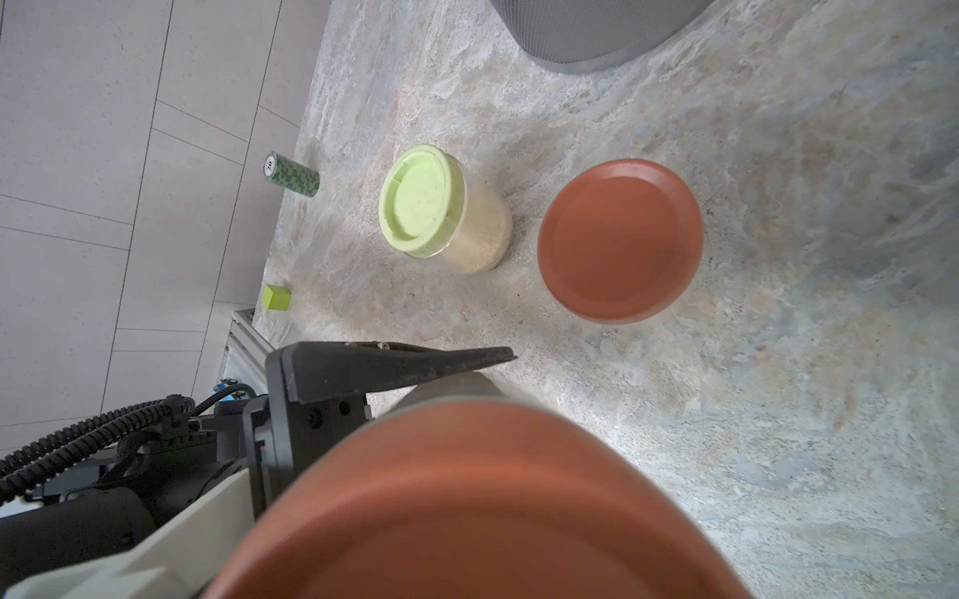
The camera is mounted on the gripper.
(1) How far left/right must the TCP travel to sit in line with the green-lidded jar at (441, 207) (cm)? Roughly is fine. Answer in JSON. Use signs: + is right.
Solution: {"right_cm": -2}
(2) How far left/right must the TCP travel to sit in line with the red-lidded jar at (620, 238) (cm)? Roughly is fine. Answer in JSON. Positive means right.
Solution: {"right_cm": 8}
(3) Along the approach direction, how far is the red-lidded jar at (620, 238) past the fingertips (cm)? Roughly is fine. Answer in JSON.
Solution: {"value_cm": 12}
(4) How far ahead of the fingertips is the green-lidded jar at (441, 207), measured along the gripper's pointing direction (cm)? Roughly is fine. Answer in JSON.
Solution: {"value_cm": 20}
